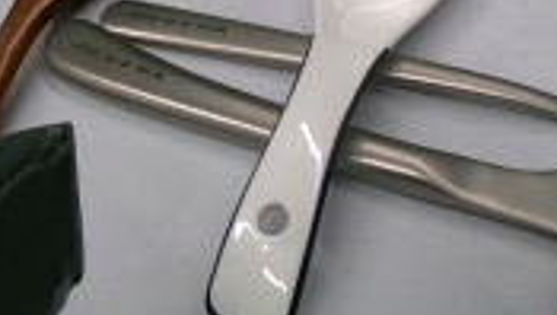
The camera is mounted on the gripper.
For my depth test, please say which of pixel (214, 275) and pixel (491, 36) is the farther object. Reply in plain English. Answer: Pixel (491, 36) sits farther back.
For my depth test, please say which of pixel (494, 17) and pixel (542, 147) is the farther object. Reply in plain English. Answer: Pixel (494, 17) sits farther back.
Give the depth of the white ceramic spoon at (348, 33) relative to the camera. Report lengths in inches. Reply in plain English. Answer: It's about 6.2 inches away.
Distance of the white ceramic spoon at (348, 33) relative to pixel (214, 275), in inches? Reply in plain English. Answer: Roughly 2.5 inches in a straight line.
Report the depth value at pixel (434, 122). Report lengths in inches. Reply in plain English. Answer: 6.1 inches, roughly.
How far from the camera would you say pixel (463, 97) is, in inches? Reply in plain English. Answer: 6.1 inches, roughly.
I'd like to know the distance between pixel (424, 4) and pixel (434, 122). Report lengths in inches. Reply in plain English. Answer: It comes to 1.2 inches.
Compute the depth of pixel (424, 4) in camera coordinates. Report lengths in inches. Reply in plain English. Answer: Roughly 6.4 inches.
